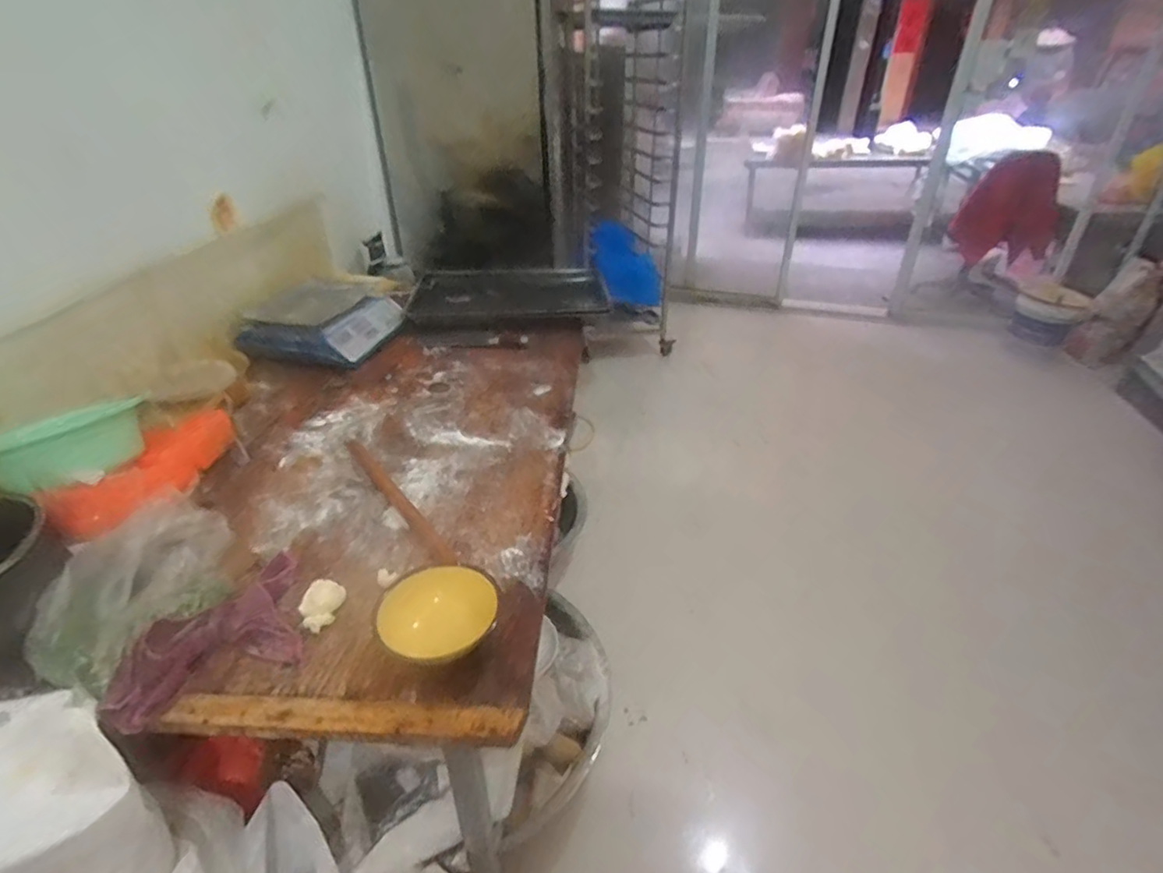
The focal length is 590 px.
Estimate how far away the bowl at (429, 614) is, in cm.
73.8
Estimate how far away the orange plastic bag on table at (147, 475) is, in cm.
81.6
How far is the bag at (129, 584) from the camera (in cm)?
72.4
